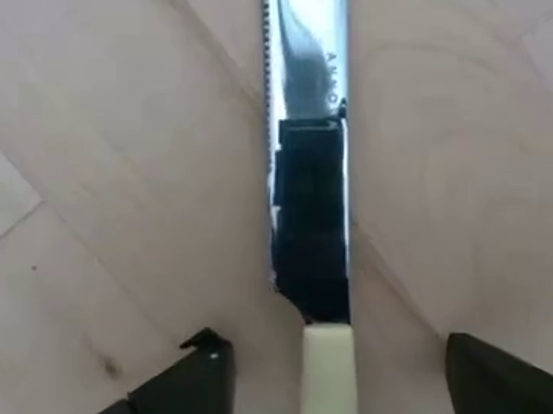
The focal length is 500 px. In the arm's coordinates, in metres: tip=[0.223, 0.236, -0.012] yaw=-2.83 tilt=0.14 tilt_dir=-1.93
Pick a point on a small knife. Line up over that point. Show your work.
Small knife: at (318, 291)
Where the gripper would land: (336, 351)
Error right in the picture ≈ -0.005 m
Error up in the picture ≈ 0.016 m
Picture right, in the arm's axes = (cos(yaw), sin(yaw)) = (cos(-2.83), sin(-2.83)) = (-0.952, -0.307)
Picture up, in the arm's axes = (-sin(yaw), cos(yaw)) = (0.307, -0.952)
Move = error right × picture right + error up × picture up = -0.005 × (-0.952, -0.307) + 0.016 × (0.307, -0.952) = (0.010, -0.014) m
Goal = tip + move = (0.223, 0.236) + (0.010, -0.014) = (0.233, 0.222) m
Distance to move = √(0.010² + (-0.014)²) = 0.017 m
Lined up before the move (within 0.02 m)? 0.017 < 0.02, so yes
